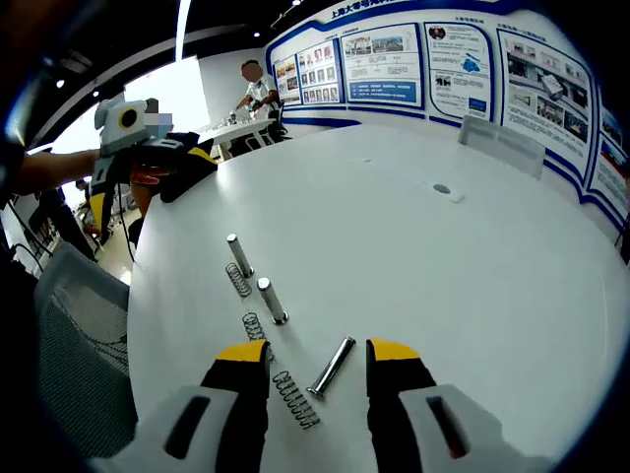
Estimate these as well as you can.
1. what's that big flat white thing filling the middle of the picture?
a white table
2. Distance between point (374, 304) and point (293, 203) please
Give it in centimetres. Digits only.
23.8
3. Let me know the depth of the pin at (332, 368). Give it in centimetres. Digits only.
14.3
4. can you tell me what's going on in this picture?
a gripper with yellow-tipped fingers is over a white table with some small metal parts on it, in a room with display panels on the wall and a person in the background.
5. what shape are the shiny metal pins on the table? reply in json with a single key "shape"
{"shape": "cylindrical"}
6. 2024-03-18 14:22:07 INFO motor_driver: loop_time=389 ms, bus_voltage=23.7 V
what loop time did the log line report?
389 ms
